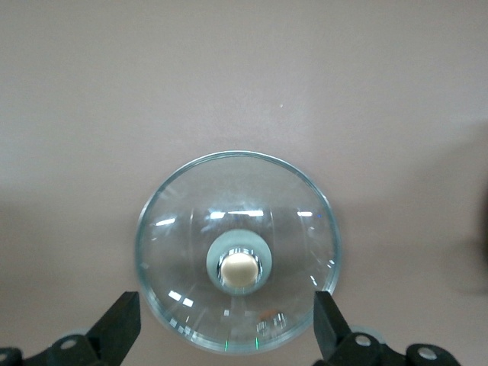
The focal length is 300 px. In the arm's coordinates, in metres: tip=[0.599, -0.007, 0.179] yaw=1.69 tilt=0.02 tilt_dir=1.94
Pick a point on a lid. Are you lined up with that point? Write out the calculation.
Lid: pixel (236, 252)
Where the gripper would land: (233, 230)
Error right in the image ~ 0.003 m
Error up in the image ~ -0.017 m
Image right, in the arm's axes = (cos(yaw), sin(yaw)) = (cos(1.69), sin(1.69)) = (-0.119, 0.993)
Image up, in the arm's axes = (-sin(yaw), cos(yaw)) = (-0.993, -0.119)
Move = error right * image right + error up * image up = 0.003 * (-0.119, 0.993) + (-0.017) * (-0.993, -0.119) = (0.017, 0.005) m
Target = tip + move = (0.599, -0.007) + (0.017, 0.005) = (0.616, -0.002) m
Length of the move = sqrt(0.017**2 + 0.005**2) = 0.018 m
Lined up (within 0.02 m)? 0.018 < 0.02, so yes
